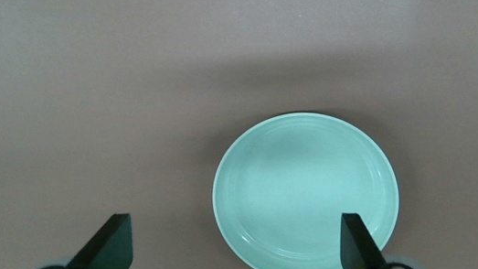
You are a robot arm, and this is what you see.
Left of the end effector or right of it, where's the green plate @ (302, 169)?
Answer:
Right.
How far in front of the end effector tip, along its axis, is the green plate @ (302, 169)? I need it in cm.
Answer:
22.6 centimetres.
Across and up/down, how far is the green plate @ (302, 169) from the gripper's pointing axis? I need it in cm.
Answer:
Right by 5.8 centimetres; down by 4.9 centimetres.
